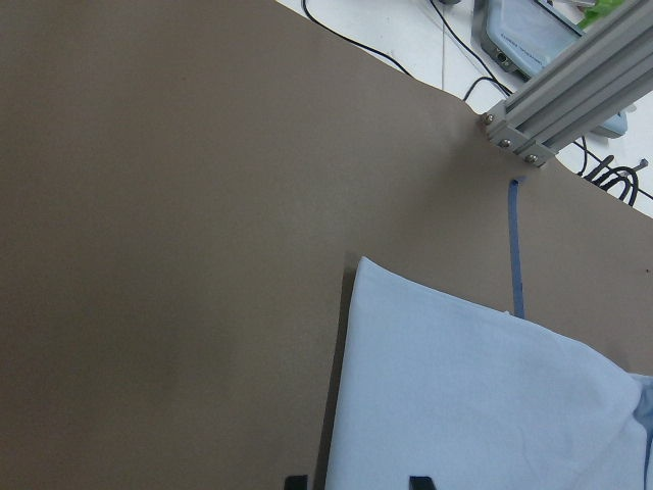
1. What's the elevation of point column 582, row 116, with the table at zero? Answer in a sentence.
It's 6.6 centimetres up.
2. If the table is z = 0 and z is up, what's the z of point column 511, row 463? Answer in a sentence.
Its height is 0.0 centimetres.
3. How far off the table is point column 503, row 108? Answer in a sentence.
Its height is 2.7 centimetres.
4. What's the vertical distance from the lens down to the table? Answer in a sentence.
The camera is at 23.4 centimetres.
